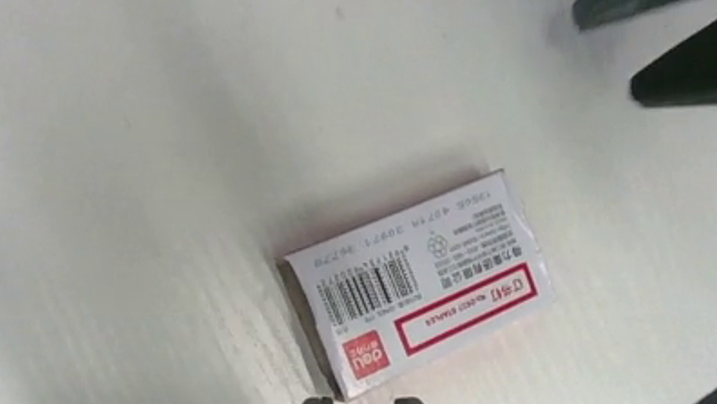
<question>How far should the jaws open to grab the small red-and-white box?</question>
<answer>Close to 3.8 cm.</answer>
